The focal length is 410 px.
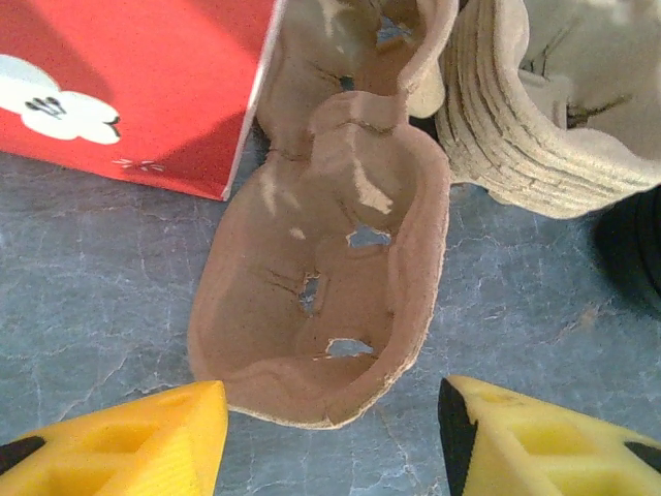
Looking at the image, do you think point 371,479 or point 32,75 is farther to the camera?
point 371,479

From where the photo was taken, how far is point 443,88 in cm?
17.8

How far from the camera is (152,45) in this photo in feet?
0.305

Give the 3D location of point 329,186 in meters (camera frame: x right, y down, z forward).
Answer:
(0.002, -0.023, 0.152)

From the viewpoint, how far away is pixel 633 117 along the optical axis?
188 millimetres

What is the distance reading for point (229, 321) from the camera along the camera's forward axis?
146 mm

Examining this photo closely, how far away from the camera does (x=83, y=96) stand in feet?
0.365

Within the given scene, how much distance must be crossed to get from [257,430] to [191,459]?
0.336 feet

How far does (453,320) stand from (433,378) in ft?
0.107

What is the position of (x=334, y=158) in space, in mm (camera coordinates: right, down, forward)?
(3, -33, 147)

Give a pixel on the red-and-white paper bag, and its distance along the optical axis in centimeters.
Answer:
(134, 83), 10.6 centimeters

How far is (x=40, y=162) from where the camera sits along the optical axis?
167 millimetres

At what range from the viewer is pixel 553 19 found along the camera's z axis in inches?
7.56

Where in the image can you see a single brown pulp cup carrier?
(320, 279)

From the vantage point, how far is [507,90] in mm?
150

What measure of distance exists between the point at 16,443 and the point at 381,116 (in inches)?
5.04

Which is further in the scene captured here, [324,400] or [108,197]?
[108,197]

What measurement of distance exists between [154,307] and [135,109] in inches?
3.33

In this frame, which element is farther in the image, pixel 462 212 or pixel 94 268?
pixel 462 212
